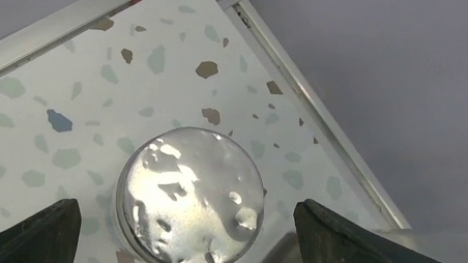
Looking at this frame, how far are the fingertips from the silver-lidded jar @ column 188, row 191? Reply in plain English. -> Straight-line range from the fingertips to the silver-lidded jar @ column 188, row 191: 9 mm.
